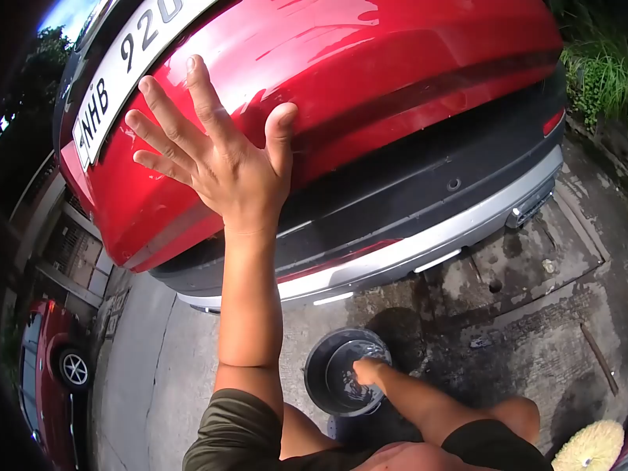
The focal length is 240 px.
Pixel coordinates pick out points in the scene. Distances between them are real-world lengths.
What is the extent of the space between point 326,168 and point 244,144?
0.100m

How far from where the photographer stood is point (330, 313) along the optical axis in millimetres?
1008

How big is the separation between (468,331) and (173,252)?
859 millimetres

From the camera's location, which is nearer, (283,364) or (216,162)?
(216,162)

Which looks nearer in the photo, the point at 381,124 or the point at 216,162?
the point at 216,162

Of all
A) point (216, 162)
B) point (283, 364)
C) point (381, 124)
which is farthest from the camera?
point (283, 364)

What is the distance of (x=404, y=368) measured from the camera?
2.263 ft

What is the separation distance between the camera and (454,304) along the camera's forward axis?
0.741 metres

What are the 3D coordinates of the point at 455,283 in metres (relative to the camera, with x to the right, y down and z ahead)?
(0.525, 0.180, 0.786)

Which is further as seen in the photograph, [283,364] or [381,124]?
[283,364]

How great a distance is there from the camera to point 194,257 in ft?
1.569

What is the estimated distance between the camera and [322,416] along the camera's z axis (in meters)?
0.730

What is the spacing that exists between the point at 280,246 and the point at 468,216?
0.341 metres

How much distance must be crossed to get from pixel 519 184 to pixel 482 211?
0.356 feet

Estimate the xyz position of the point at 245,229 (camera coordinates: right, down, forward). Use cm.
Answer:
(-6.9, -0.6, 23.8)

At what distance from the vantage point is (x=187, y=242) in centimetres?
35.0

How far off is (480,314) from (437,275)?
24.1cm

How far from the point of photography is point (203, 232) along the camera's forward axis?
330mm

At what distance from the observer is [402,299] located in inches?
33.98

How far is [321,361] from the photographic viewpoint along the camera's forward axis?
69.8 centimetres

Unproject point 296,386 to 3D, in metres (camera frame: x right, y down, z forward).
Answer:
(-0.093, 0.629, 0.875)

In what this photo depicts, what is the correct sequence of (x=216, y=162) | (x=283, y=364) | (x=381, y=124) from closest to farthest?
(x=216, y=162) → (x=381, y=124) → (x=283, y=364)

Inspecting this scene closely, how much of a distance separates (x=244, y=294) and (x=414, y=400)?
0.352m
